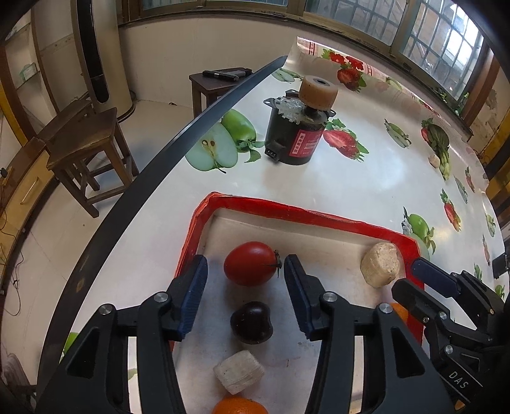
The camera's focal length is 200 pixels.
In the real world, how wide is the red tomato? 3 centimetres.
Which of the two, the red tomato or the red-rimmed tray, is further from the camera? The red-rimmed tray.
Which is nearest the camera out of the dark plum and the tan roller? The dark plum.
